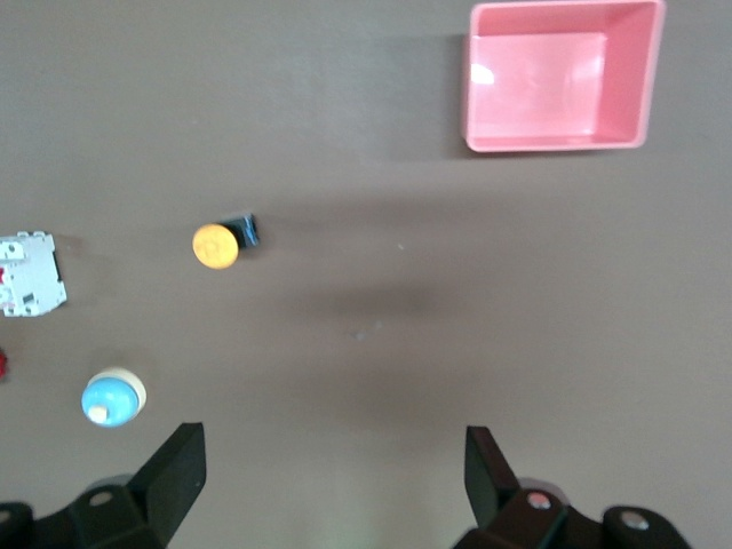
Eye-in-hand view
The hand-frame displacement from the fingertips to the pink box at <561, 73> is one hundred ninety-three millimetres right, two hundred nineteen millimetres up and two hundred seventy-three millimetres forward.
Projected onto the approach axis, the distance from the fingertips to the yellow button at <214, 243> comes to two hundred thirty-two millimetres.
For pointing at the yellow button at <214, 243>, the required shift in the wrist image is up.
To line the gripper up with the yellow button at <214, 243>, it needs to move one hundred twenty-two millimetres left.
